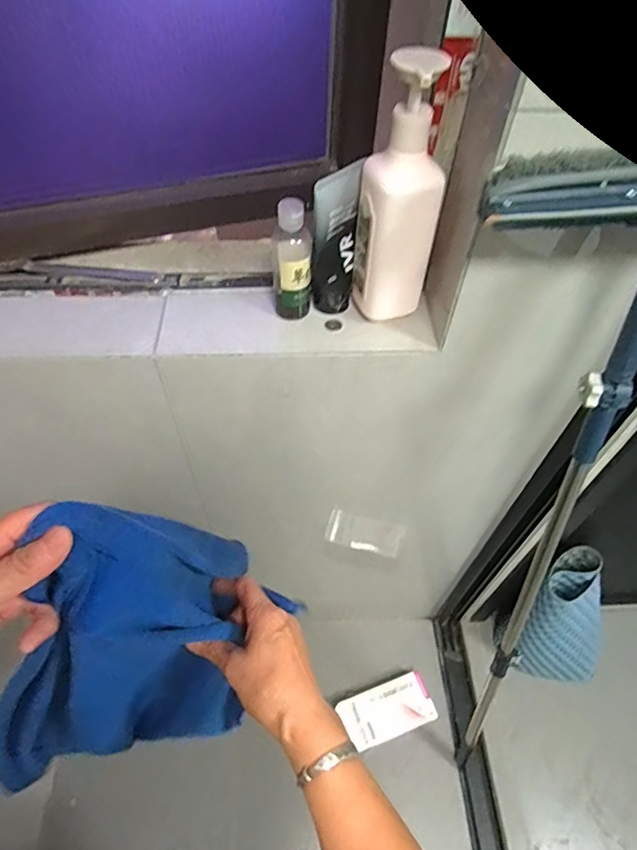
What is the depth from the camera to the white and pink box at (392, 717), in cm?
111.7
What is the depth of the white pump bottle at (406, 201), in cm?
45.0
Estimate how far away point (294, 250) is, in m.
0.492
